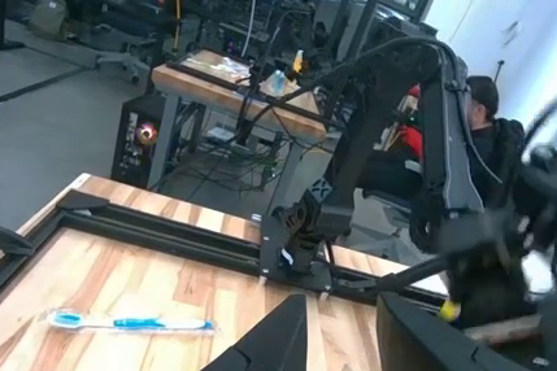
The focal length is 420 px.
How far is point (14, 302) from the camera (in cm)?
47.2
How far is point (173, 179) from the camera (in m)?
2.381
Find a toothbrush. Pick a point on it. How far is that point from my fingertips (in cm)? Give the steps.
Where the fingertips would meet: pixel (346, 310), depth ~ 11.0 cm
Toothbrush: pixel (64, 318), depth ~ 47.6 cm
Forward = object depth - fingertip depth = 47.6 - 11.0 = 36.6 cm
Right of the fingertips ~ -28.8 cm
Down from the fingertips ~ 7.3 cm
Total distance = sqrt(forward**2 + right**2 + down**2) = sqrt(36.6**2 + (-28.8)**2 + 7.3**2) = 47.1 cm
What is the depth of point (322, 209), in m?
0.626
